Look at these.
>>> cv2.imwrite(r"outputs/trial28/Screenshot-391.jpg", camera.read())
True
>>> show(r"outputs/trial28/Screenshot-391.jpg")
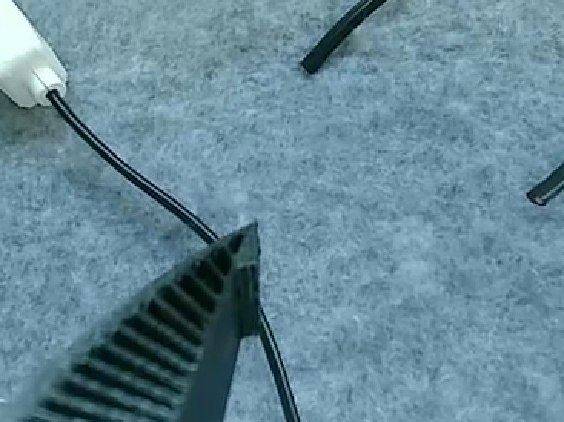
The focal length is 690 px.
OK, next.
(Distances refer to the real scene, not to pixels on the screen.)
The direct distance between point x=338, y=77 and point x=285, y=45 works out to 2.2 cm.
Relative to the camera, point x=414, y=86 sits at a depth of 21.5 cm.
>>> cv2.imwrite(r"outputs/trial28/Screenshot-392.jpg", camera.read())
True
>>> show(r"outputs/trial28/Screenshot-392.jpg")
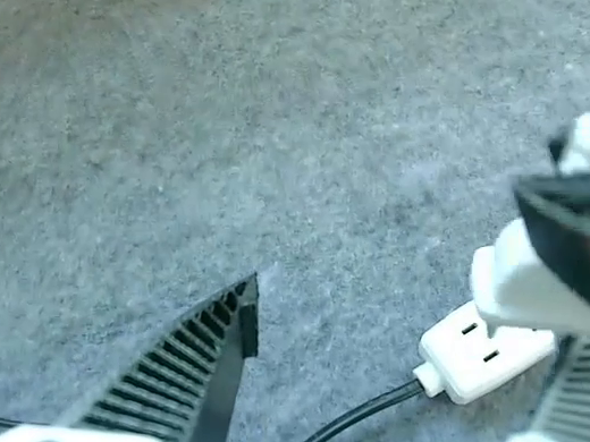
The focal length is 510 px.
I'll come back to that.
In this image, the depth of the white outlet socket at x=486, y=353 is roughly 18.9 cm.
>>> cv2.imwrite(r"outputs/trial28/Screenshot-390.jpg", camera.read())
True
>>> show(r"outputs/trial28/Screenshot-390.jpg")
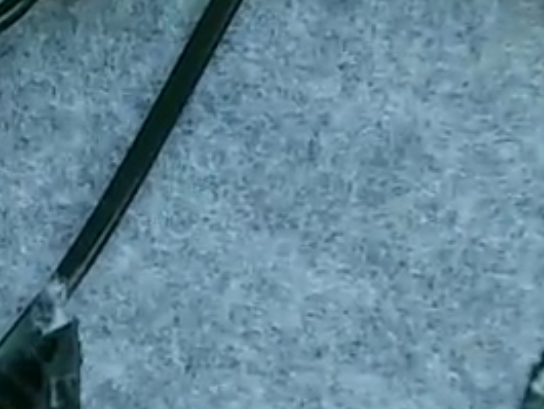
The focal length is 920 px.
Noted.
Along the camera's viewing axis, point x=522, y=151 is 16.6 cm out.
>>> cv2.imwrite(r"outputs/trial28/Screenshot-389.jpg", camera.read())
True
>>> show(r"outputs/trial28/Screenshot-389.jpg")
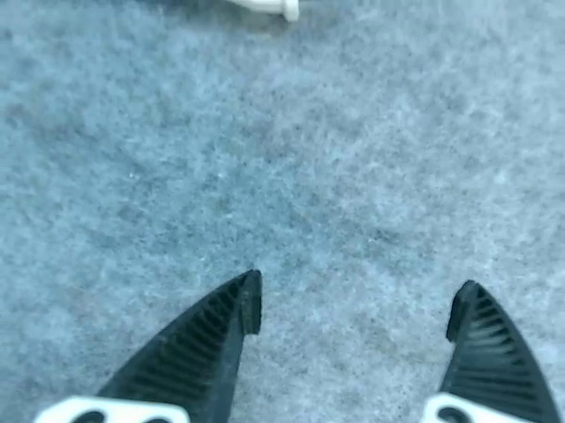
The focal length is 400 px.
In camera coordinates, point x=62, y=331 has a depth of 12.2 cm.
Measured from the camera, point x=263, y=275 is 12.3 cm away.
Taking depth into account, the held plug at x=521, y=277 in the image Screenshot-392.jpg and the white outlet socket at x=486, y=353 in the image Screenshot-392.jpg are 11.9 cm apart.
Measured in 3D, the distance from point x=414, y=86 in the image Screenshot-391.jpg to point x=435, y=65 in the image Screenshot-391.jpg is 1.0 cm.
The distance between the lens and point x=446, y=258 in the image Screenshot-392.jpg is 22.7 cm.
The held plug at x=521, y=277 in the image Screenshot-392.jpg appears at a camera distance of 8.1 cm.
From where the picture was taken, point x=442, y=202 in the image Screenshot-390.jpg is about 16.7 cm away.
